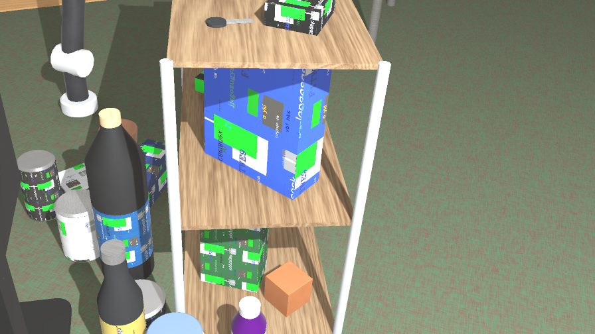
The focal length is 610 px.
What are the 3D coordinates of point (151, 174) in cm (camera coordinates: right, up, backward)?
(-27.7, -1.5, -116.8)

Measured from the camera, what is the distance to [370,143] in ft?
2.45

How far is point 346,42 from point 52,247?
2.210 ft

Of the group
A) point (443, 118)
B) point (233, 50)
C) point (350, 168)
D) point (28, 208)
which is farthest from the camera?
point (443, 118)

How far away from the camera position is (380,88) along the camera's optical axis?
2.306 ft

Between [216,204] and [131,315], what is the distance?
0.611 feet

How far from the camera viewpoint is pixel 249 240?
96.0 centimetres

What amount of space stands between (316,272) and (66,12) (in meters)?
0.78

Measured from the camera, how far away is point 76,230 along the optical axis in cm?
101.3

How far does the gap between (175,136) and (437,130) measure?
0.93m

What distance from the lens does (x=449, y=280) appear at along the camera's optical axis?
1094 mm

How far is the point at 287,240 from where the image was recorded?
3.728 feet

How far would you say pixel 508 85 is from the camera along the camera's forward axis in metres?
1.72

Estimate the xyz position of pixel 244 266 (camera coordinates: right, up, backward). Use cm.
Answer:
(-8.6, -16.2, -99.7)

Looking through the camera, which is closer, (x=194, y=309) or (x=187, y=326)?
(x=187, y=326)

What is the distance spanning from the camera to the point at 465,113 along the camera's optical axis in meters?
1.58

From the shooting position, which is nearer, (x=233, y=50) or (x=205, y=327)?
(x=233, y=50)
